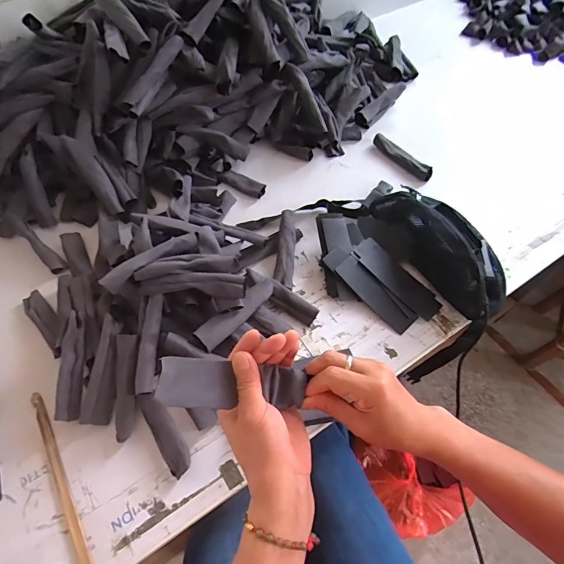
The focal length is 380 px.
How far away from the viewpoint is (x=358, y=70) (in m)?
0.866

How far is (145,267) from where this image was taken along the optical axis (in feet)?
1.752

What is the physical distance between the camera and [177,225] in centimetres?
61.6

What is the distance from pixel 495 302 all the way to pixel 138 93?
69.7cm

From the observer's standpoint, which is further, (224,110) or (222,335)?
(224,110)

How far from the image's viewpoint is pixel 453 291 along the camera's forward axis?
61.6 centimetres

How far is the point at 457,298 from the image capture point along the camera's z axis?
2.018ft

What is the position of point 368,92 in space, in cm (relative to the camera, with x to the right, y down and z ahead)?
(20.0, -43.7, 87.3)

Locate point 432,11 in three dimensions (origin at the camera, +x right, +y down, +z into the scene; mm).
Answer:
(475, -856, 1199)

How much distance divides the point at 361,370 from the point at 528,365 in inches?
53.09

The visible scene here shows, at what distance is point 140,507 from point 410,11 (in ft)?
5.069

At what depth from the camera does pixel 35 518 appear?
470mm

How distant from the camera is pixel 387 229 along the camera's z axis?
2.265 ft

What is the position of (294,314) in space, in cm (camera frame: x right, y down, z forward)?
(2.0, 5.3, 61.0)

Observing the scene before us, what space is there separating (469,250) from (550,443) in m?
1.095

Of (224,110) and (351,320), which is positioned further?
(224,110)

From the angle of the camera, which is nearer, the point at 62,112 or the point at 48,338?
the point at 48,338

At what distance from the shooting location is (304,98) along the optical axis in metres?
0.769

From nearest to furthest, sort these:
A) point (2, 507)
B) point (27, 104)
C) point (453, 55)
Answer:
point (2, 507)
point (27, 104)
point (453, 55)

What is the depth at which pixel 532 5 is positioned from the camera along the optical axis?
1.061 metres

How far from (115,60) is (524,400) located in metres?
1.535

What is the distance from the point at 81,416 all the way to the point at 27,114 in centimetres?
54.8

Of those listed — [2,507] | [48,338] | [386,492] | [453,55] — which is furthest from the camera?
[453,55]
